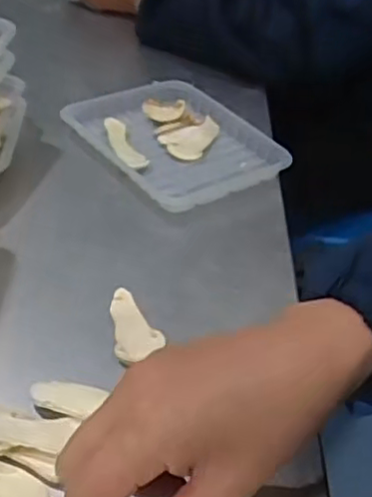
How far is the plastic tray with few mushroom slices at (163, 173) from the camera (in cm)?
60.1
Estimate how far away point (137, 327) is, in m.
0.415
